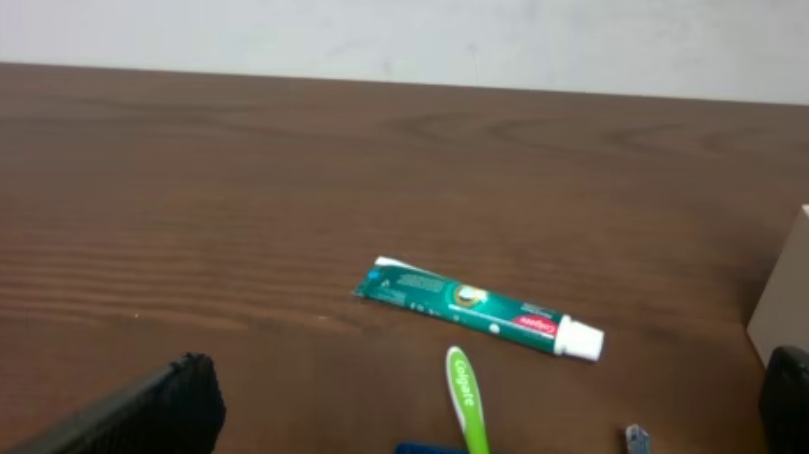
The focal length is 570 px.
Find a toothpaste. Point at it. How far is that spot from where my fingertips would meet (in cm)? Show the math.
Where the fingertips would meet: pixel (471, 380), depth ≈ 9.5 cm
Toothpaste: pixel (400, 284), depth ≈ 33.5 cm
Forward = object depth - fingertip depth = 33.5 - 9.5 = 24.0 cm
Right of the fingertips ≈ -4.4 cm
Down from the fingertips ≈ 2.9 cm
Straight-line distance = sqrt(forward^2 + right^2 + down^2) = sqrt(24.0^2 + (-4.4)^2 + 2.9^2) = 24.6 cm
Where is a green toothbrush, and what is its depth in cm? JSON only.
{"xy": [459, 370], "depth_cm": 27.9}
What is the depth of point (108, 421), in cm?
7.1
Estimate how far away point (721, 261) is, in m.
0.40
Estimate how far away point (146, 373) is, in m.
0.28
